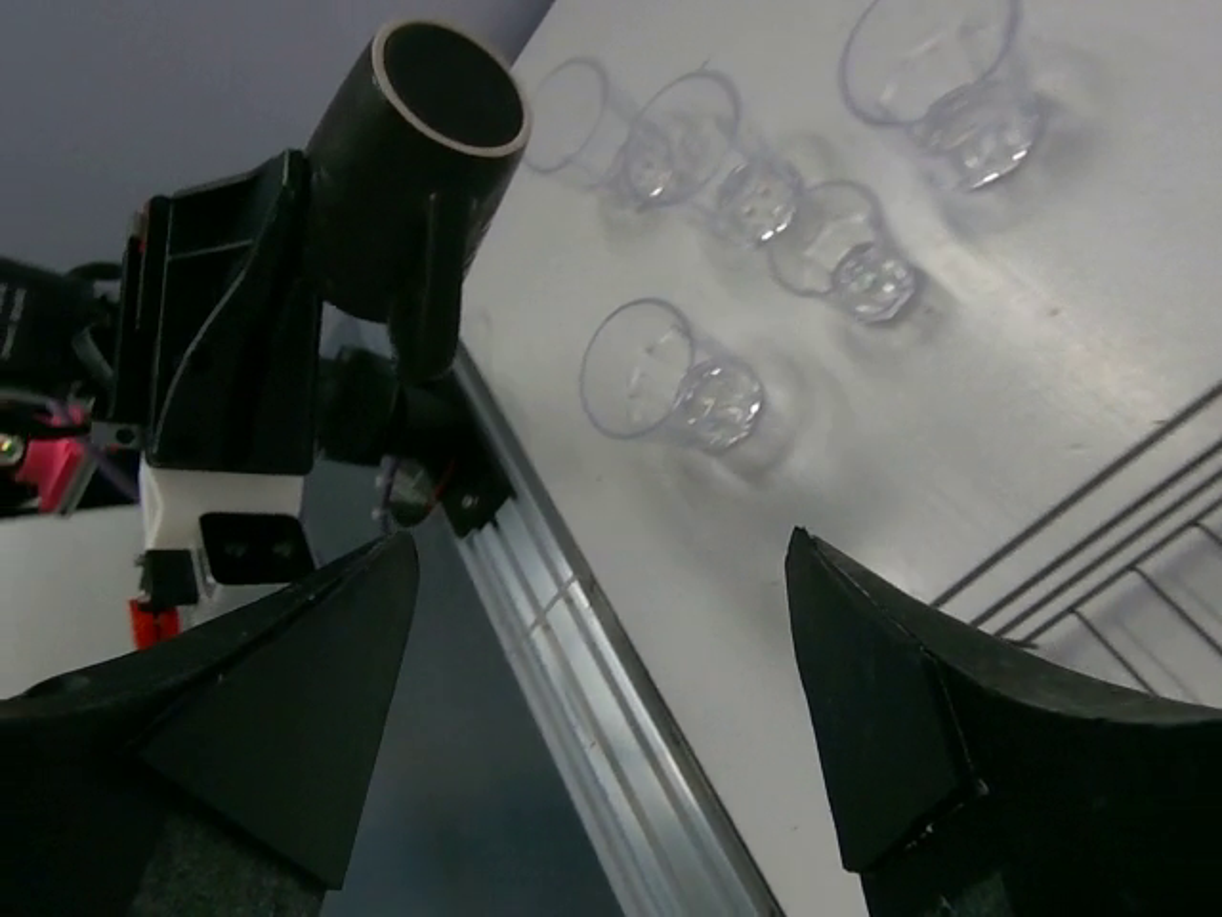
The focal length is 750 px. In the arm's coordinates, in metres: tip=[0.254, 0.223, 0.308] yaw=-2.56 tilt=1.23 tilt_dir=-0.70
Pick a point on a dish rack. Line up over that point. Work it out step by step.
Dish rack: pixel (1110, 591)
Spot straight below the gripper: (999, 606)
Gap right in the picture ≈ 0.048 m
Gap up in the picture ≈ 0.006 m
Picture right, in the arm's axes = (cos(yaw), sin(yaw)) = (cos(-2.56), sin(-2.56)) = (-0.836, -0.549)
Picture up, in the arm's axes = (-sin(yaw), cos(yaw)) = (0.549, -0.836)
Move = gap right · picture right + gap up · picture up = 0.048 · (-0.836, -0.549) + 0.006 · (0.549, -0.836) = (-0.037, -0.031) m
New position = tip + move = (0.254, 0.223) + (-0.037, -0.031) = (0.217, 0.192) m
Length of the move = √((-0.037)² + (-0.031)²) = 0.048 m
Lined up to begin with (within 0.02 m)? 0.048 ≥ 0.02, so no
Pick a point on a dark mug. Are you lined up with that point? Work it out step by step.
Dark mug: pixel (417, 144)
Spot straight below the gripper: (999, 606)
Gap right in the picture ≈ -0.059 m
Gap up in the picture ≈ 0.116 m
Picture right, in the arm's axes = (cos(yaw), sin(yaw)) = (cos(-2.56), sin(-2.56)) = (-0.836, -0.549)
Picture up, in the arm's axes = (-sin(yaw), cos(yaw)) = (0.549, -0.836)
Move = gap right · picture right + gap up · picture up = -0.059 · (-0.836, -0.549) + 0.116 · (0.549, -0.836) = (0.113, -0.065) m
New position = tip + move = (0.254, 0.223) + (0.113, -0.065) = (0.367, 0.158) m
Length of the move = √(0.113² + (-0.065)²) = 0.130 m
Lined up (within 0.02 m)? 0.130 ≥ 0.02, so no
